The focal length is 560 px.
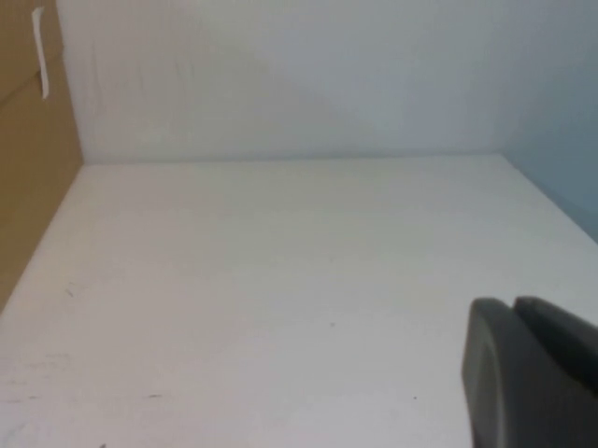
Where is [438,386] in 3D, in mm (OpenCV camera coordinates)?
(100, 107, 387)

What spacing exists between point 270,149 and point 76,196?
0.858 ft

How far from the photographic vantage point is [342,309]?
1.537 feet

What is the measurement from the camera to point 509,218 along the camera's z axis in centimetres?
61.9

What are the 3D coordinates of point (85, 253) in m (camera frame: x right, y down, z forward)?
(-0.202, 0.023, 0.556)

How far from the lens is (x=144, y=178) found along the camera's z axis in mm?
730

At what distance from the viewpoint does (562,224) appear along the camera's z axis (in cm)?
60.7

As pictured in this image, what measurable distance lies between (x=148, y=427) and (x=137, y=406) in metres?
0.021

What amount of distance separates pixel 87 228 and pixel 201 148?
0.740 ft

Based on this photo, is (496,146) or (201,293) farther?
(496,146)

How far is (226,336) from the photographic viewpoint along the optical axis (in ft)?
1.435

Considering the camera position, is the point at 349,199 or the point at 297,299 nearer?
the point at 297,299

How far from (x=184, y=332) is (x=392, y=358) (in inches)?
6.34

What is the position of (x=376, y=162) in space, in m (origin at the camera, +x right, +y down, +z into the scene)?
(0.116, -0.093, 0.778)

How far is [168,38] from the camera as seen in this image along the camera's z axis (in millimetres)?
705

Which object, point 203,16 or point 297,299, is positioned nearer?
point 297,299

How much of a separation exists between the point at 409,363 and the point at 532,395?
0.356m

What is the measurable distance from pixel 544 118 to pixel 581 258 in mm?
306

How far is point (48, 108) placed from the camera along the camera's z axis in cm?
62.5

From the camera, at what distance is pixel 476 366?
0.110 metres

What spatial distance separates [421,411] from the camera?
367 mm
